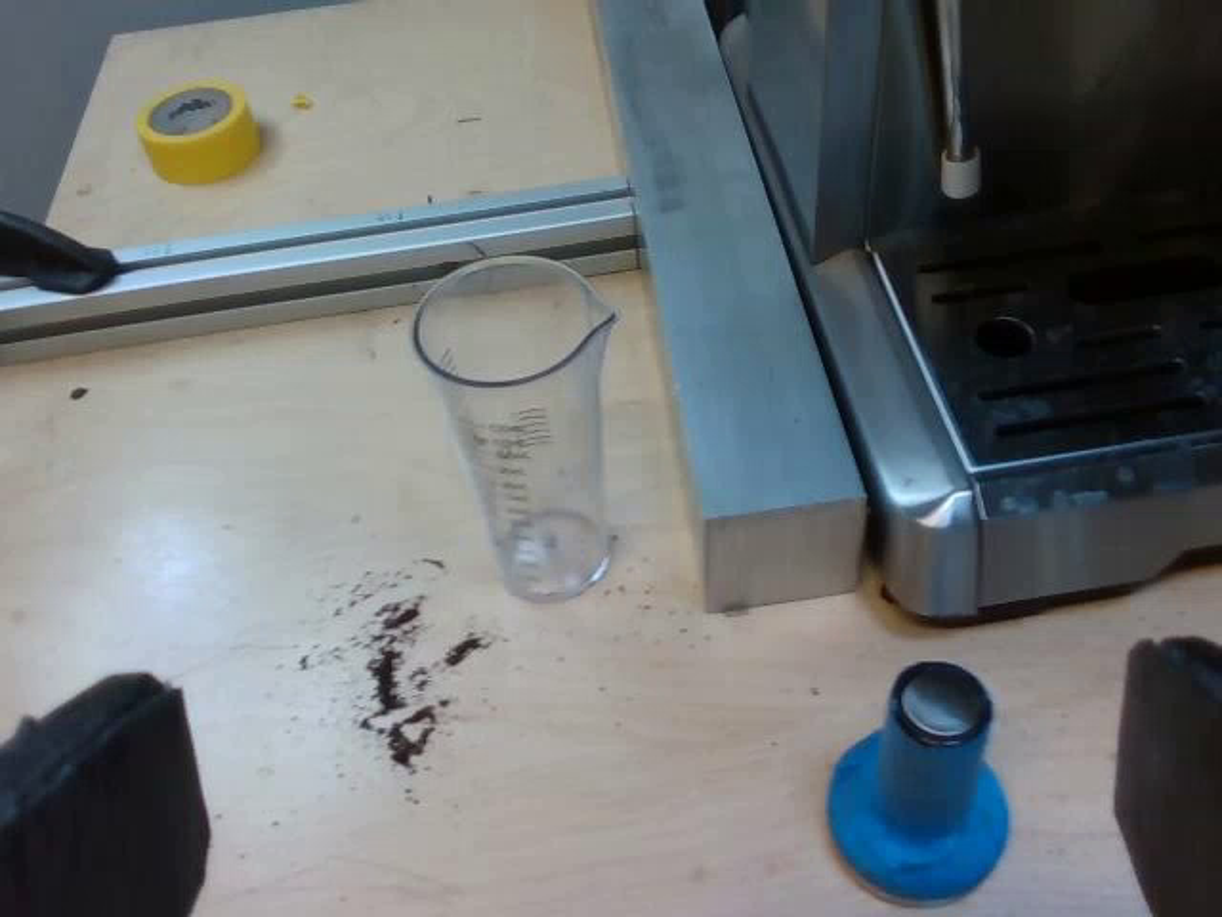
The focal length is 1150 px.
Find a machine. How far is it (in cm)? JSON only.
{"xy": [1039, 383], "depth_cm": 37.1}
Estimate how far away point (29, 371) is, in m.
0.50
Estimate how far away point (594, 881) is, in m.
0.34
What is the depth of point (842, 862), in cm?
33.6
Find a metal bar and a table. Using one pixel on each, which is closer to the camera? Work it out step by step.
Metal bar: pixel (743, 383), depth ≈ 38.9 cm
Table: pixel (191, 535), depth ≈ 43.5 cm
Comparison: 38.9 < 43.5
Closer: metal bar
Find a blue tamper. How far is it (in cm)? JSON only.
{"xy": [917, 784], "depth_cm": 29.6}
